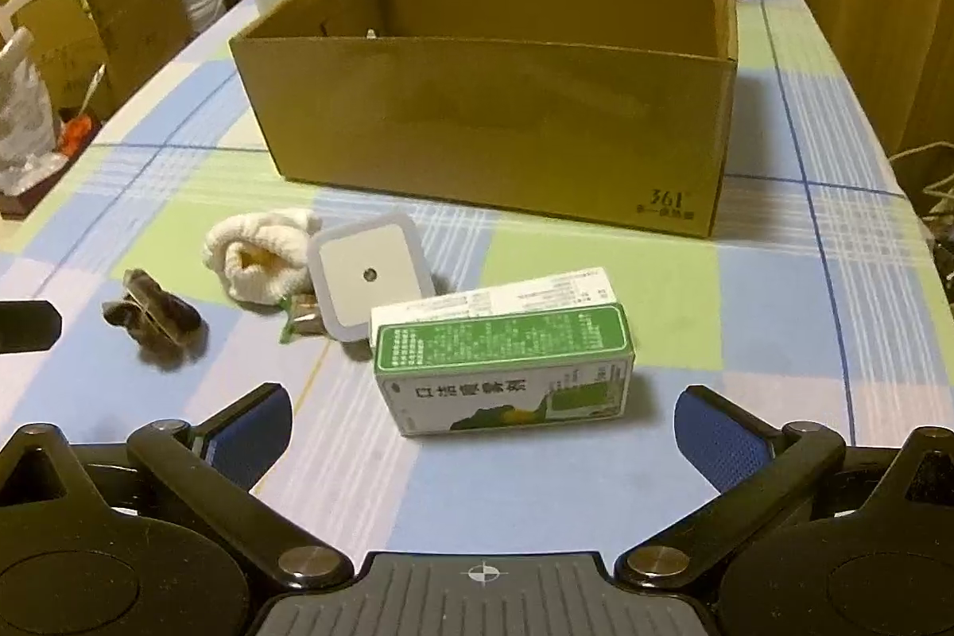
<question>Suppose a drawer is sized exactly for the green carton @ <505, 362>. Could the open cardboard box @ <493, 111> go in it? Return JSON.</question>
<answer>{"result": "no"}</answer>
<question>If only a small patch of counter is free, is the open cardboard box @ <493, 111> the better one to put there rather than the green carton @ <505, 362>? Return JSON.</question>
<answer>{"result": "no"}</answer>
